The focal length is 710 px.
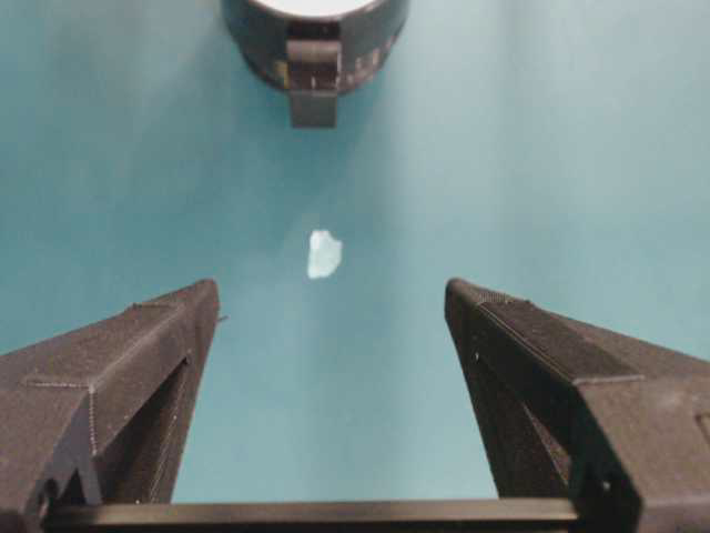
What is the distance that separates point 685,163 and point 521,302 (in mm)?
174

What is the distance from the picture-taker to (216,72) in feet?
0.91

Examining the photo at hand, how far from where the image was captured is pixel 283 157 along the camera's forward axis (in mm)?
271

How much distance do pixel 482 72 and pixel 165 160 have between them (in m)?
0.13

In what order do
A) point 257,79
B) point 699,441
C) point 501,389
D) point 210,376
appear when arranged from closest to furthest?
point 699,441 → point 501,389 → point 210,376 → point 257,79

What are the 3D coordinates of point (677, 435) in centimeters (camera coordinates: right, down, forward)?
(4.1, 2.1, 8.5)

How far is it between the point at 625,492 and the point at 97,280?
0.718 feet

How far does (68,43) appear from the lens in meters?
0.28

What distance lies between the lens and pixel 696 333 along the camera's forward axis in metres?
0.26

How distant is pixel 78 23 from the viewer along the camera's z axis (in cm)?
27.8

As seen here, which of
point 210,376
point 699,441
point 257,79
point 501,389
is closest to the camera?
point 699,441

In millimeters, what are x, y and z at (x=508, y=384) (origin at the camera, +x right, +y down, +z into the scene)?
(30, 22, 125)

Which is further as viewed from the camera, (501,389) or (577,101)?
(577,101)

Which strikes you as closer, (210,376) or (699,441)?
(699,441)

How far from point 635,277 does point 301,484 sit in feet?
0.48

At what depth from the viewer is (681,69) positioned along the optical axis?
28.4 centimetres

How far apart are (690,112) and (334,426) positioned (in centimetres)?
18.7

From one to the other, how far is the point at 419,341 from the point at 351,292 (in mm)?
31

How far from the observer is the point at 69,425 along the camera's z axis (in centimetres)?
8.7

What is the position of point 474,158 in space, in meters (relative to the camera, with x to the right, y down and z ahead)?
(0.051, -0.040, 0.274)

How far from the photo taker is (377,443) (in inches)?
9.98

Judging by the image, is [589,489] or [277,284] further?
[277,284]

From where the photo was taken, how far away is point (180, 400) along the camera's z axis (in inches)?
5.42
